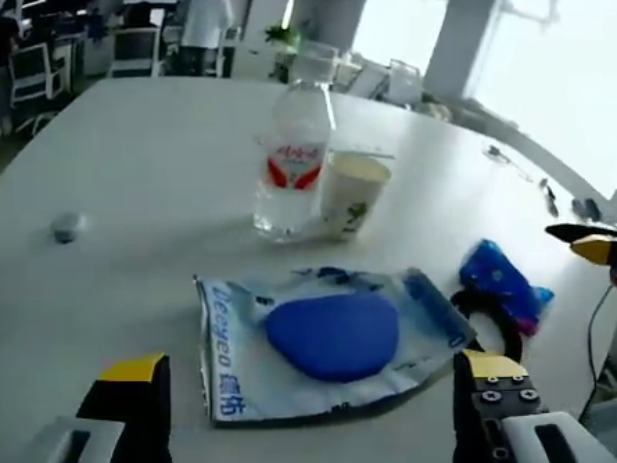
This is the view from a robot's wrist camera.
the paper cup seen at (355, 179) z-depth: 26.5 cm
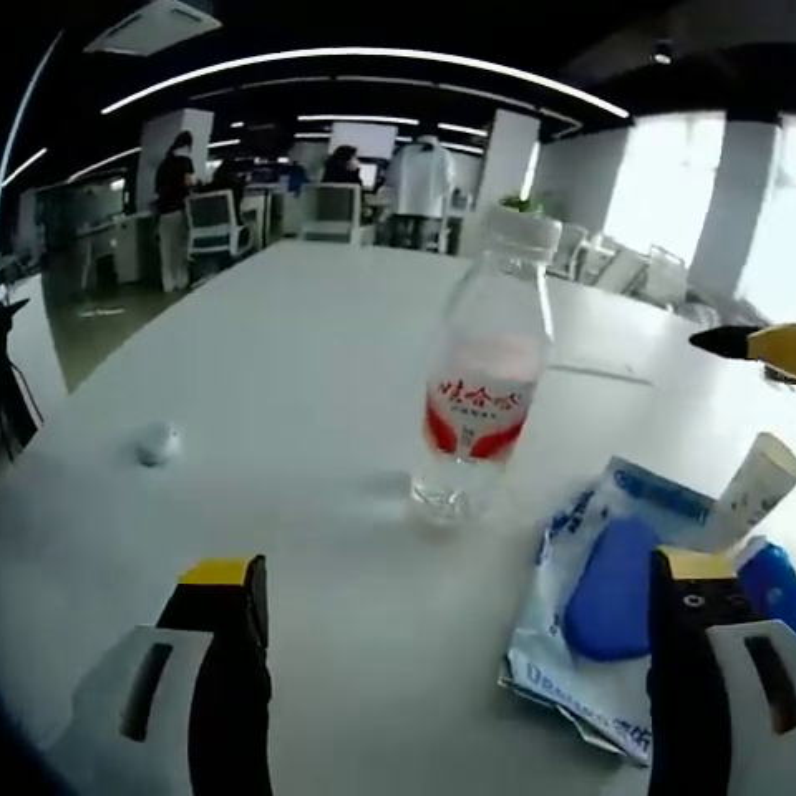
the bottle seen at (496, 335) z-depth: 13.8 cm
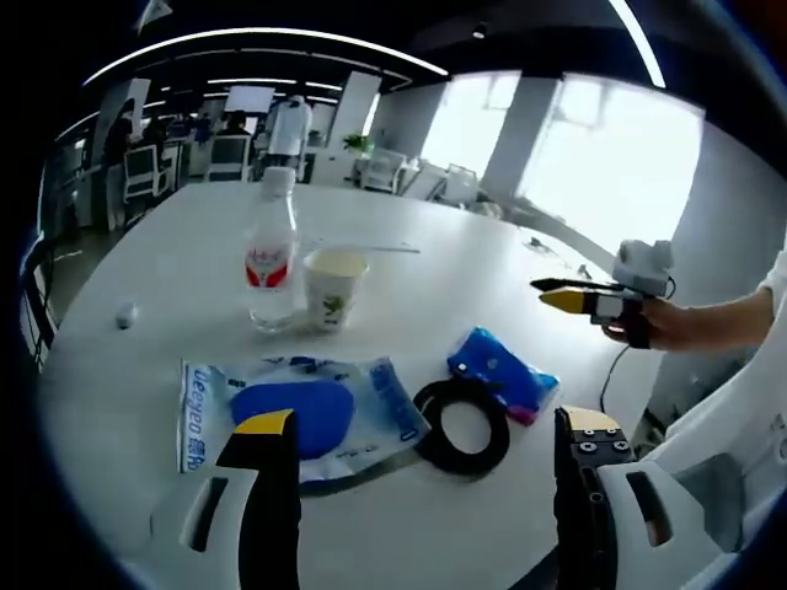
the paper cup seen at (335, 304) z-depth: 27.3 cm
